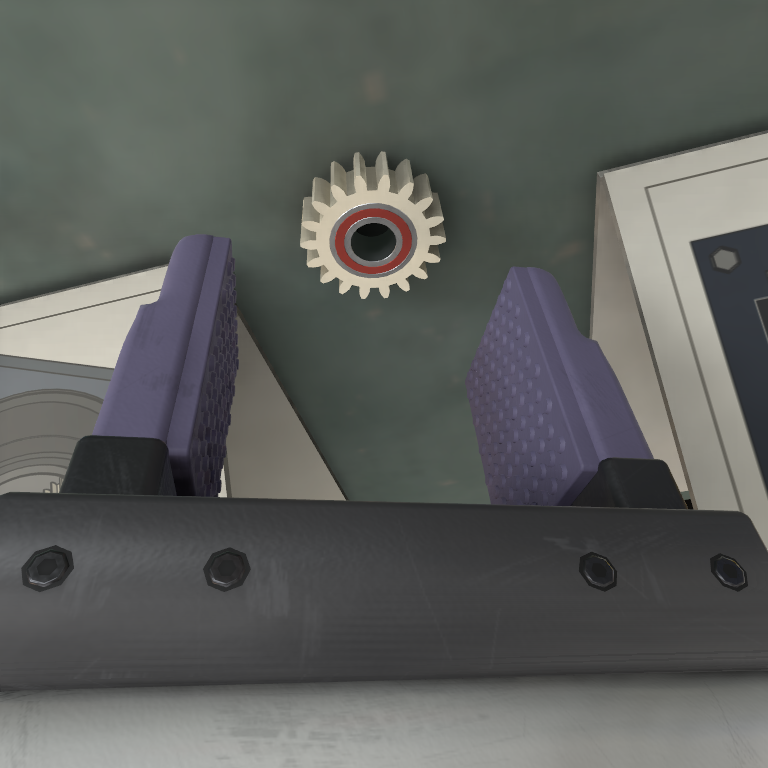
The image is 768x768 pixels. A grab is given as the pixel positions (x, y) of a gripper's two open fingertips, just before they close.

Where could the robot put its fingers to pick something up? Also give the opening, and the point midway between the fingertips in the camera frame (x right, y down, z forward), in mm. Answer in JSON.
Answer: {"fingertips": [[263, 230], [482, 213]], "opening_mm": 62, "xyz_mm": [-3, -46, 159]}

